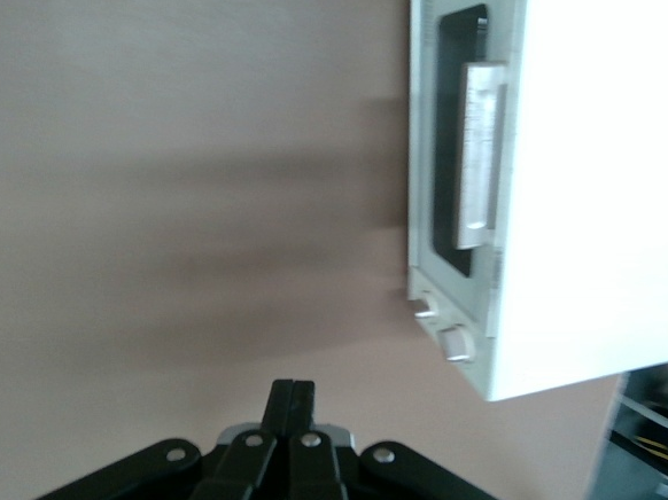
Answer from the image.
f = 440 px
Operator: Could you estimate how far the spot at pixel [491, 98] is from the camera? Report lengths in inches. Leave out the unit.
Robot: 11.8
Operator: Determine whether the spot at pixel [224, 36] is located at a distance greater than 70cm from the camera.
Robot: no
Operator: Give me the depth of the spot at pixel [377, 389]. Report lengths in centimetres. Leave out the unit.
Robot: 60.6
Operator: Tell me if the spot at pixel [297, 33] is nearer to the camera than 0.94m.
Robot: yes
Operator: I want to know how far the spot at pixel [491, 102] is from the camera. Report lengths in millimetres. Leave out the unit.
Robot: 302
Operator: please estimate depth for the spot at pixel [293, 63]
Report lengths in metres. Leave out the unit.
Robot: 0.436
